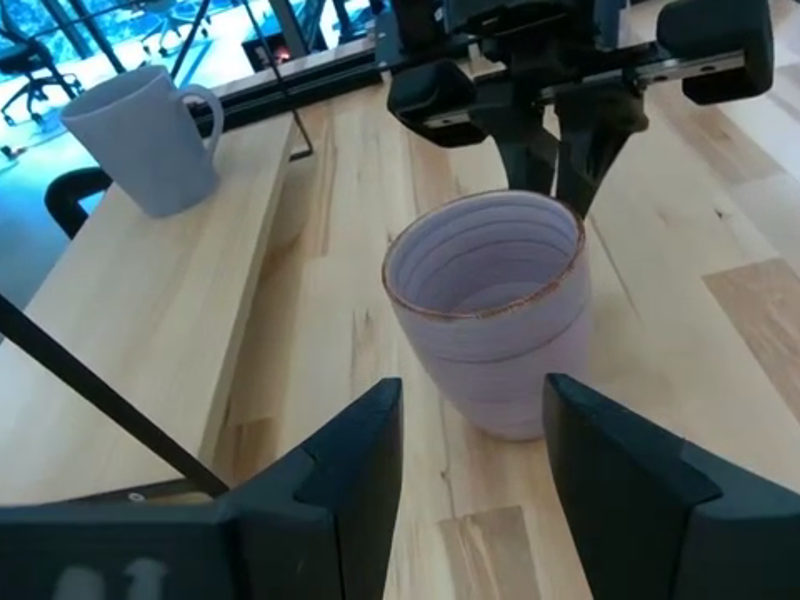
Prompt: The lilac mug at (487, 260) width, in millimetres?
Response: 78 millimetres

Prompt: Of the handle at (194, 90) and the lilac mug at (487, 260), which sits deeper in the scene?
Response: the handle

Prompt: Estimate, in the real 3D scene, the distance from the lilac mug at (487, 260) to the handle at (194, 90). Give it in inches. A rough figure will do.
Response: 12 inches

